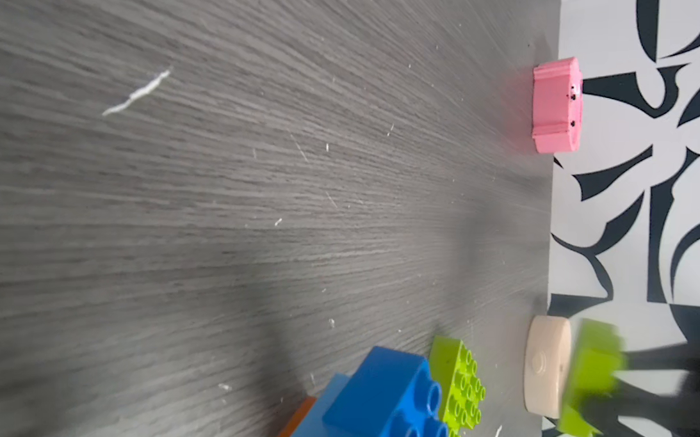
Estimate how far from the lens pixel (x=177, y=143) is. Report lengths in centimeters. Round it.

12 cm.

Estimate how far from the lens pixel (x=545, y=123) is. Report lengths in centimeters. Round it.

54 cm.

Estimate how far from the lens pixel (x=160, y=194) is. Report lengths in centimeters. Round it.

12 cm.

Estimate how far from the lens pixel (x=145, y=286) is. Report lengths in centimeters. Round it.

11 cm.

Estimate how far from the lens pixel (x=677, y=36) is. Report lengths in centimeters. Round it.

67 cm.

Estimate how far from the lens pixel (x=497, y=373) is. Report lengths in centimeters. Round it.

43 cm.

